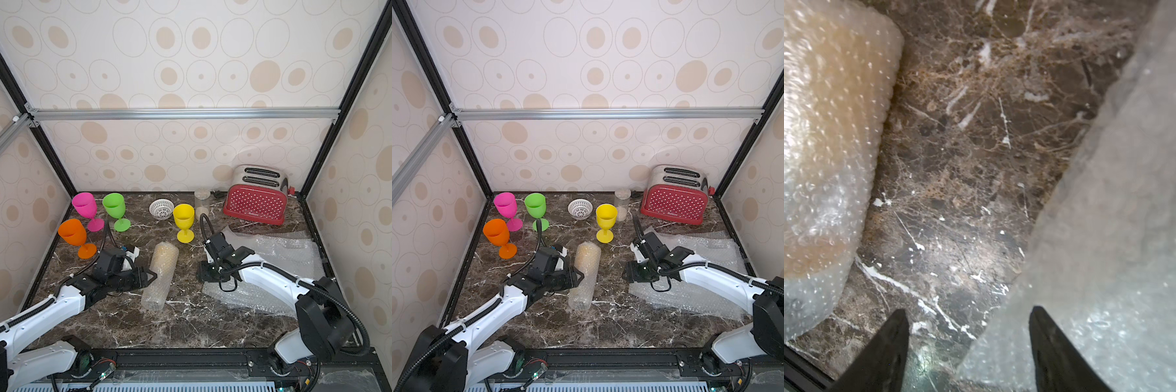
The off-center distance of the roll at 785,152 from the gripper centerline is 115 mm to the left.
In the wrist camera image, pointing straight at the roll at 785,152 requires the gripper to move up.
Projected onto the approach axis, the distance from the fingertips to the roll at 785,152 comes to 69 mm.
